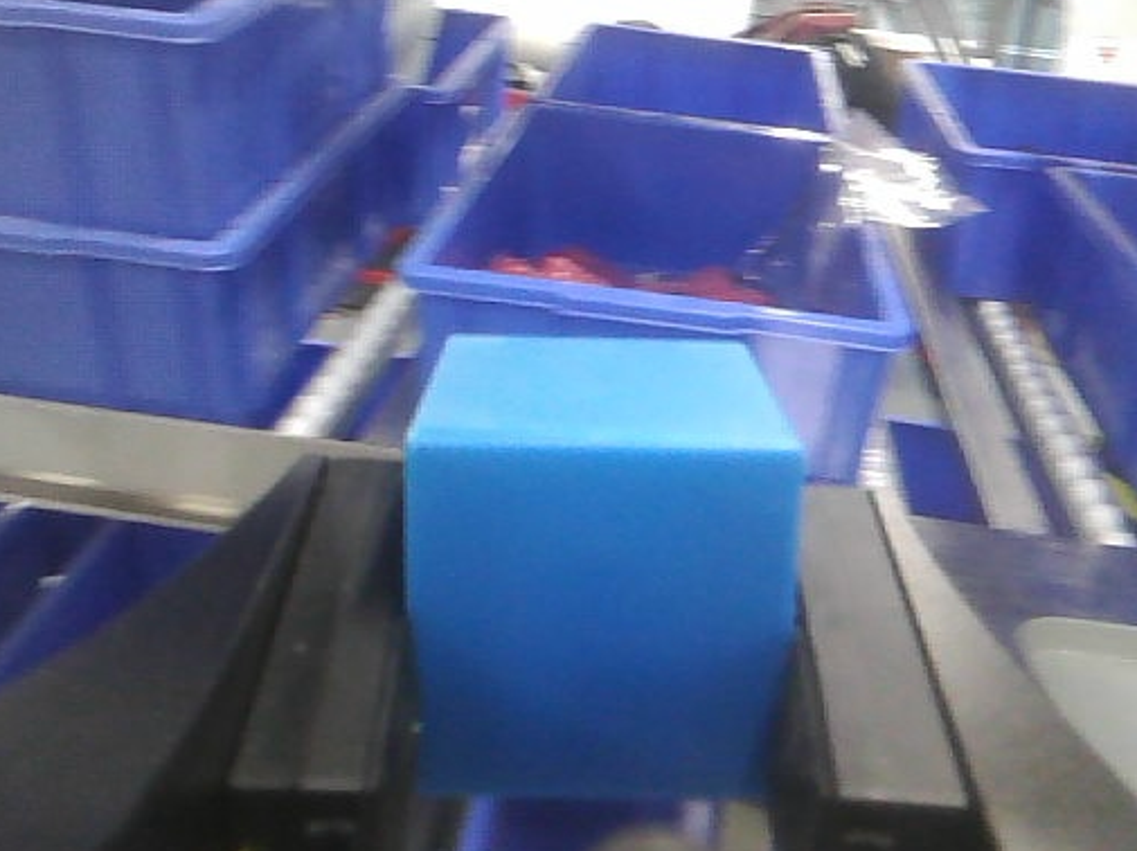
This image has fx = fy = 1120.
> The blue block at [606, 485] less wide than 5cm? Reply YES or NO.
YES
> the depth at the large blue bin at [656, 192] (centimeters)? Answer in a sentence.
The large blue bin at [656, 192] lies at roughly 123.5cm from the camera.
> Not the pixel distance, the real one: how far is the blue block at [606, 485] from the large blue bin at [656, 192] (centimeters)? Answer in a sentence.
Between the blue block at [606, 485] and the large blue bin at [656, 192], the distance is 115.2cm.
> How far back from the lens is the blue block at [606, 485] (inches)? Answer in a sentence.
The camera sees the blue block at [606, 485] at a depth of 3.8in.
